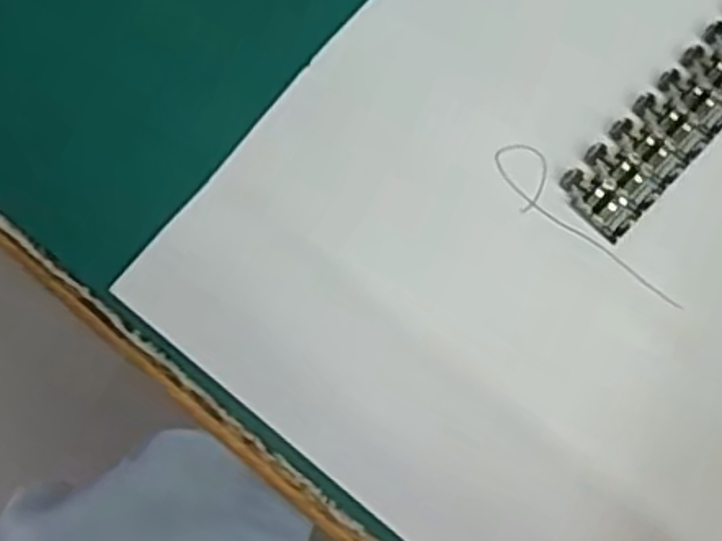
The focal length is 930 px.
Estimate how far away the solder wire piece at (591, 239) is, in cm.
26.7
